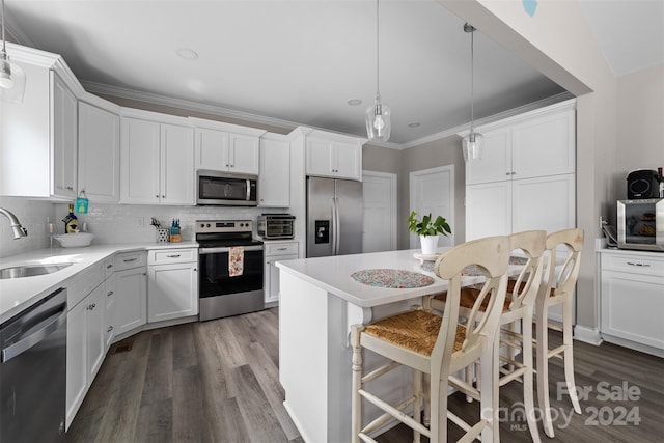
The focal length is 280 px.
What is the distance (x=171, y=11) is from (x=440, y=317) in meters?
2.67

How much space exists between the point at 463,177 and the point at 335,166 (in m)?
1.99

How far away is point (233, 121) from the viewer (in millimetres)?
3898

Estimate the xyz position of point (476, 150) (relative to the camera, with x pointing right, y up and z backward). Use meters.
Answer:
(1.25, 0.61, -2.44)

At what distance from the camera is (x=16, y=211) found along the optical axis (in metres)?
2.19

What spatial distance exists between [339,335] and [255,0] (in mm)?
2197

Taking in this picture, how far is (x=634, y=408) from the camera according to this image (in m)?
1.74

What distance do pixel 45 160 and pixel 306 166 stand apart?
2459 mm

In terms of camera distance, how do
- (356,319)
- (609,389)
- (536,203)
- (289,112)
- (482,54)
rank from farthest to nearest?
(289,112) > (536,203) > (482,54) > (609,389) > (356,319)

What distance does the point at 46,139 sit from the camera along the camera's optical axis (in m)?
2.01

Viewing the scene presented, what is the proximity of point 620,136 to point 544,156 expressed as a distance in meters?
0.71

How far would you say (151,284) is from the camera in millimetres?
2881

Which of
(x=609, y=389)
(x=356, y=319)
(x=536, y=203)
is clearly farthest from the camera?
(x=536, y=203)

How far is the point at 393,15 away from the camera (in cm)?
204

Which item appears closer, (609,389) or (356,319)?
(356,319)

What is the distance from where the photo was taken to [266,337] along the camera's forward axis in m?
2.75

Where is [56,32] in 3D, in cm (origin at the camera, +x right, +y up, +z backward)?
(-218, 150, -223)

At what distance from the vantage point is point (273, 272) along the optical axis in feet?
11.8

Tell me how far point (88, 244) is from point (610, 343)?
16.7 feet

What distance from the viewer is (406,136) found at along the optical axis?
16.1ft

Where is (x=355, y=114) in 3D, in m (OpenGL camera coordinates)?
(0.33, 1.51, -3.98)

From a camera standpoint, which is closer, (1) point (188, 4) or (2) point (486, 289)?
(2) point (486, 289)

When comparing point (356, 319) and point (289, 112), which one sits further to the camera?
point (289, 112)
